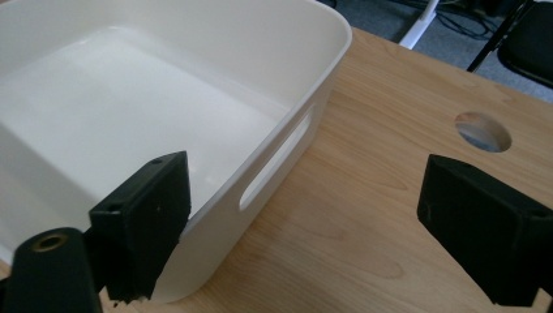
Input: Pixel (386,161): less than 10 cm from camera? Write 1 for yes and 0 for no.
Output: 0
Input: Pixel (376,159): less than 18 cm from camera? Write 1 for yes and 0 for no.
Output: 0
Input: Pixel (16,38): less than 50 cm from camera? Write 1 for yes and 0 for no.
Output: 1
Input: Pixel (77,205): less than 29 cm from camera? Write 1 for yes and 0 for no.
Output: 1
Input: Pixel (20,86): less than 20 cm from camera? Write 1 for yes and 0 for no.
Output: 0
Input: Pixel (372,76): less than 40 cm from camera? Write 1 for yes and 0 for no.
Output: 1
Input: Estimate depth: pixel (500,292).
Output: 6.7 cm
